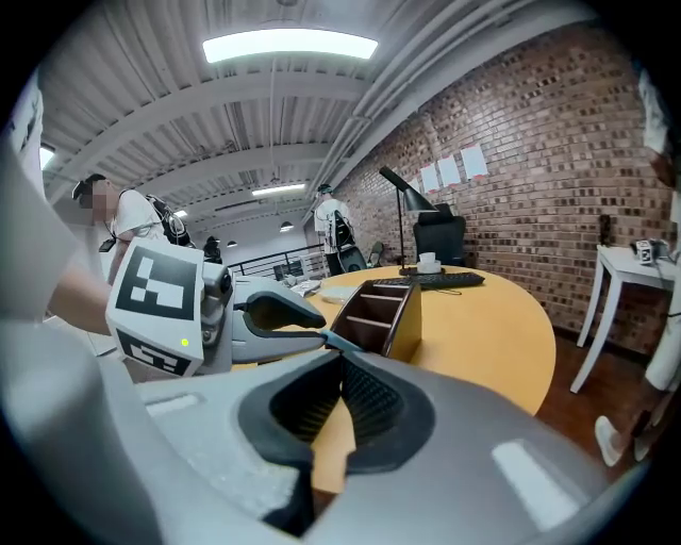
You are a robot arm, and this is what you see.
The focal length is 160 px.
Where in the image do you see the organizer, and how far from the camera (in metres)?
<405, 310>, 0.21 m
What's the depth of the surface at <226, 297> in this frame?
About 0.13 m.
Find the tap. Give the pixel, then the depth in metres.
No tap in view, so I can't say.
